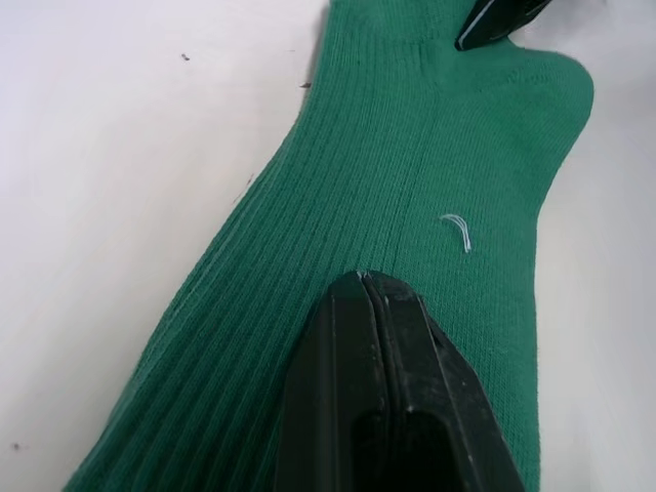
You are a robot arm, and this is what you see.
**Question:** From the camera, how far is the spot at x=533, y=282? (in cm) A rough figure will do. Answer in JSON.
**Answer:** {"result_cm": 11}

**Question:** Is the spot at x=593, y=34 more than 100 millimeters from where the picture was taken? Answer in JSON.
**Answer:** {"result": true}

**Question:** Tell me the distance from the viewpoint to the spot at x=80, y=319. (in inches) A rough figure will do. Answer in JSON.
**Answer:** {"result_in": 4}

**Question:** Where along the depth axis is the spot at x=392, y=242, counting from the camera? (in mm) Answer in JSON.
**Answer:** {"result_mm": 103}

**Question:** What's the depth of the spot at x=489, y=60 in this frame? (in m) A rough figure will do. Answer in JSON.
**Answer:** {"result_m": 0.14}

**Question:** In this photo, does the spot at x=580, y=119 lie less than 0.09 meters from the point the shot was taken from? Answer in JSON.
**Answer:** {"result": false}

